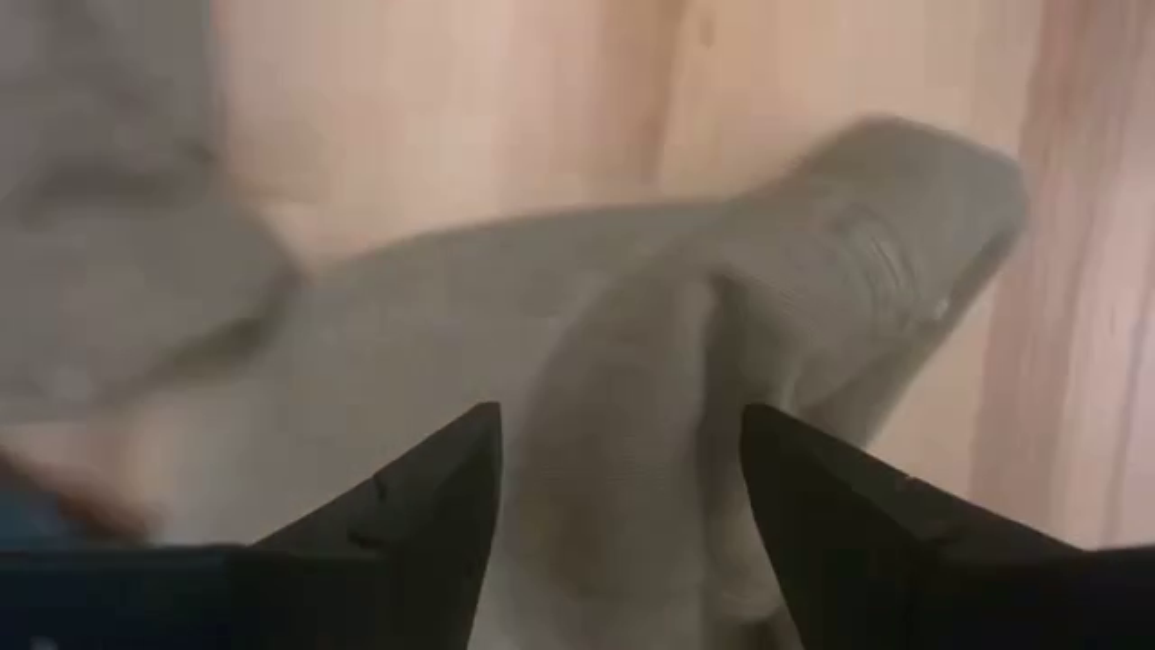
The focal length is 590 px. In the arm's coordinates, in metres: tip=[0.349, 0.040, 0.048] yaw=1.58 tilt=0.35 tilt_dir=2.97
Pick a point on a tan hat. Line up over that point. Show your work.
Tan hat: at (722, 362)
Going straight down, the gripper lands at: (608, 399)
Error right in the image ≈ 0.025 m
Error up in the image ≈ 0.010 m
Image right, in the arm's axes = (cos(yaw), sin(yaw)) = (cos(1.58), sin(1.58)) = (-0.009, 1.000)
Image up, in the arm's axes = (-sin(yaw), cos(yaw)) = (-1.000, -0.009)
Move = error right × image right + error up × image up = 0.025 × (-0.009, 1.000) + 0.010 × (-1.000, -0.009) = (-0.010, 0.025) m
Goal = tip + move = (0.349, 0.040) + (-0.010, 0.025) = (0.339, 0.065) m
Distance to move = √((-0.010)² + 0.025²) = 0.027 m
Lined up before the move (within 0.02 m)? 0.027 ≥ 0.02, so no
